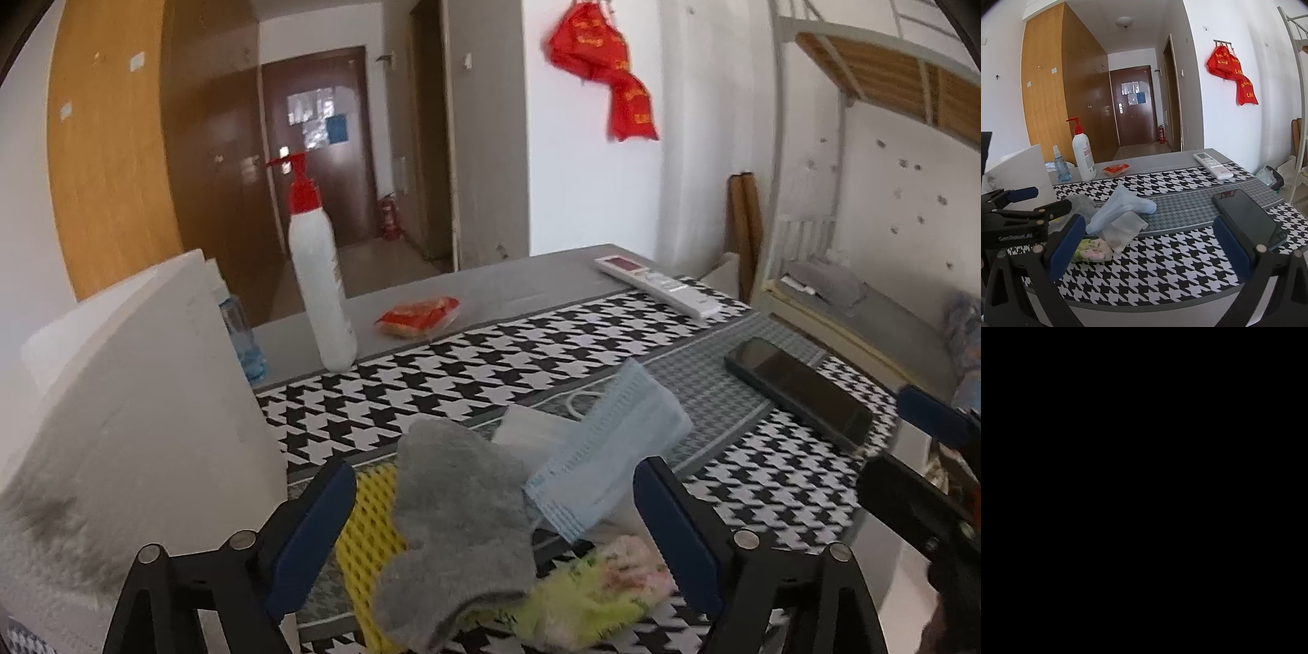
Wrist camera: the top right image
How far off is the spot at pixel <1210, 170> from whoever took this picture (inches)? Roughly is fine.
15 in
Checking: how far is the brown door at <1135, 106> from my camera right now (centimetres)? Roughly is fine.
369 cm
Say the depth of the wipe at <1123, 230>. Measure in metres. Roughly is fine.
0.23 m
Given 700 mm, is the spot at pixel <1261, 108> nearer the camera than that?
nope
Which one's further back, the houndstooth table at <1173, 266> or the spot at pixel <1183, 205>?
the spot at pixel <1183, 205>
